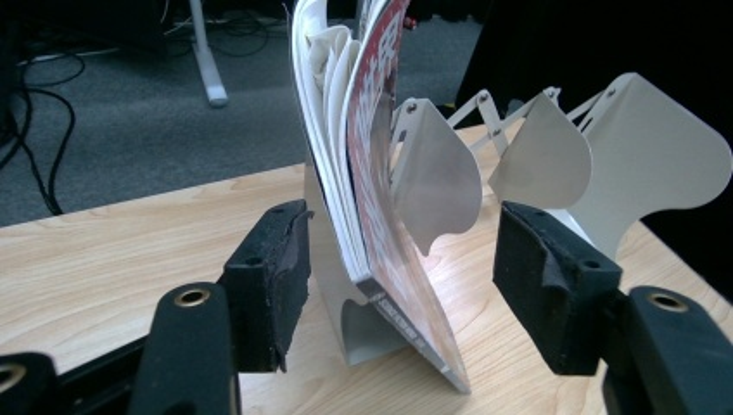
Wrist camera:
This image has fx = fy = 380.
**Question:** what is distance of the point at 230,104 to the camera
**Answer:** About 1481 millimetres

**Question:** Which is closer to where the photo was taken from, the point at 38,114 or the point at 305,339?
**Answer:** The point at 305,339

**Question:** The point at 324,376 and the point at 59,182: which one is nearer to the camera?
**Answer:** The point at 324,376

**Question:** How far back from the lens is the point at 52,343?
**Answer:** About 288 millimetres

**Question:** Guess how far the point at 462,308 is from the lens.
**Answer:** About 368 millimetres

